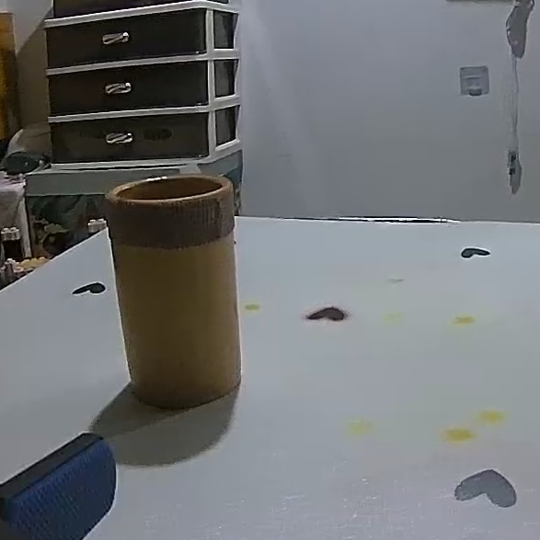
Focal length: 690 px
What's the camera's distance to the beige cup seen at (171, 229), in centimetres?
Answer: 34.9 centimetres.
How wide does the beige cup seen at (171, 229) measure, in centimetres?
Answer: 6.6 centimetres.
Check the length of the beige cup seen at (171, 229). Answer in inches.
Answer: 5.3 inches.
